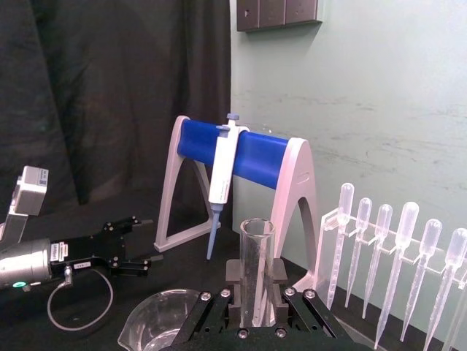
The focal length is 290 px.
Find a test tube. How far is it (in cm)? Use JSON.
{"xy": [257, 239], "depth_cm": 13.4}
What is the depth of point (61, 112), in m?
0.695
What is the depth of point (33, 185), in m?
0.305
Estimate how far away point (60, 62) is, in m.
0.662
